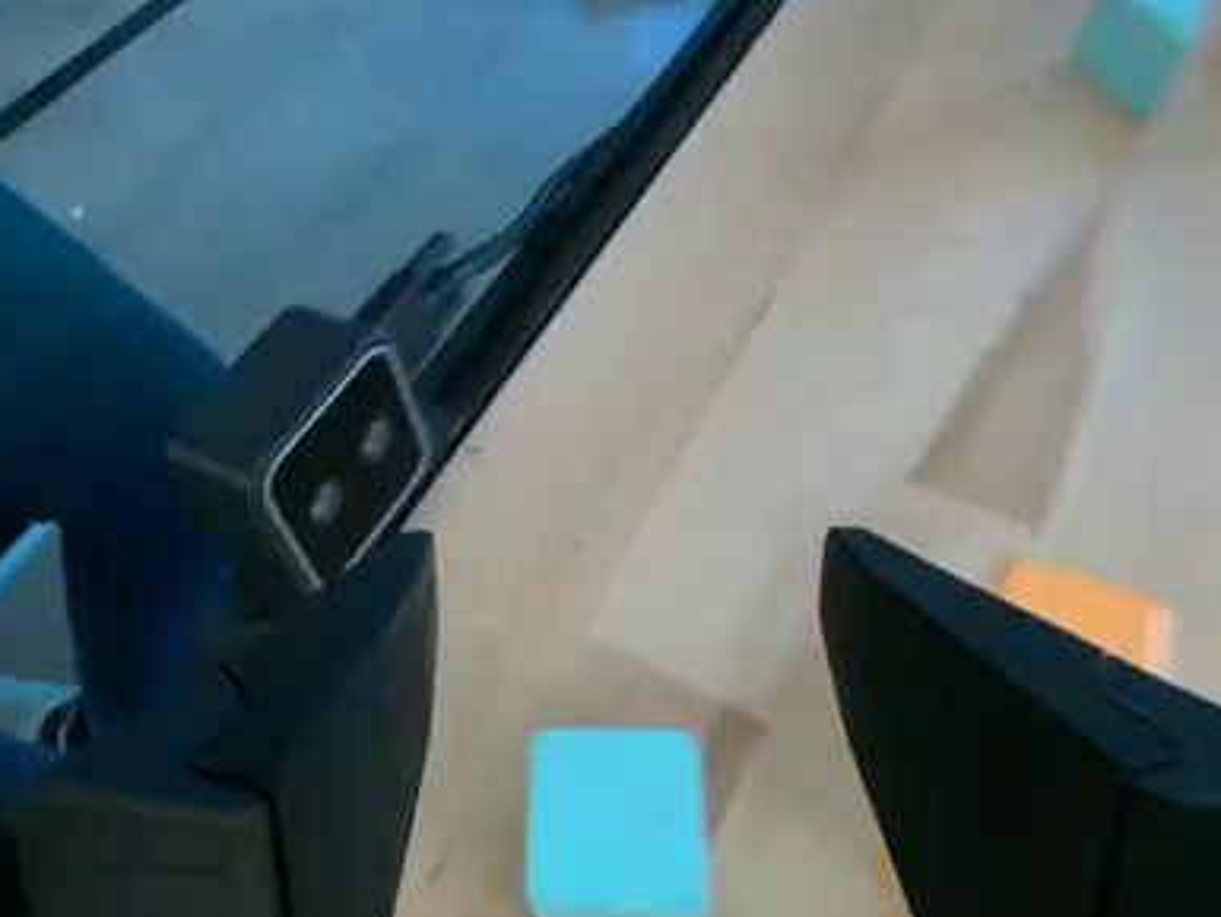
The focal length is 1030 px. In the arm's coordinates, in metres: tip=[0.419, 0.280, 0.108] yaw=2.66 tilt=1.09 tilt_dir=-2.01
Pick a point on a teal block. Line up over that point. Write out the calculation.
Teal block: at (620, 890)
Spot straight below the gripper: (647, 838)
Offset right in the picture: about -0.005 m
Offset up in the picture: about -0.007 m
Picture right, in the arm's axes = (cos(yaw), sin(yaw)) = (cos(2.66), sin(2.66)) = (-0.886, 0.463)
Picture up, in the arm's axes = (-sin(yaw), cos(yaw)) = (-0.463, -0.886)
Move = offset right * picture right + offset up * picture up = -0.005 * (-0.886, 0.463) + (-0.007) * (-0.463, -0.886) = (0.008, 0.004) m
New position = tip + move = (0.419, 0.280) + (0.008, 0.004) = (0.427, 0.284) m
Length of the move = sqrt(0.008^2 + 0.004^2) = 0.009 m
Lined up already (within 0.02 m)? 0.009 < 0.02, so yes
